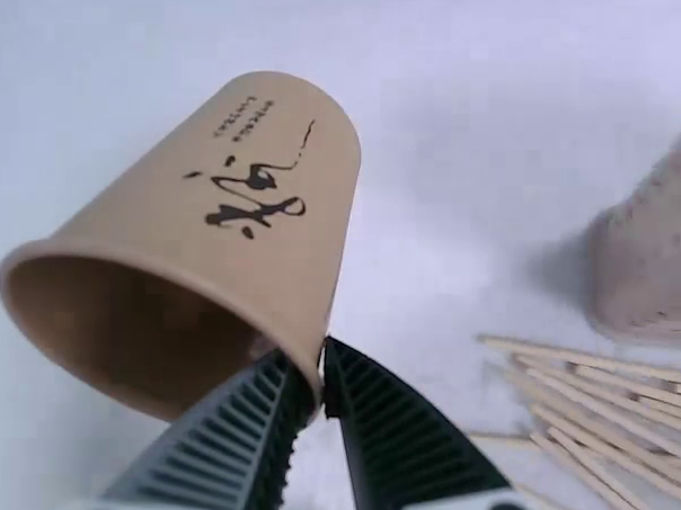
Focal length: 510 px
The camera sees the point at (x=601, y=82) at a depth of twenty-seven centimetres.
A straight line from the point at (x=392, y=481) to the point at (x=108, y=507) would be five centimetres long.
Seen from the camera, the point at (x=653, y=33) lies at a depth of twenty-seven centimetres.
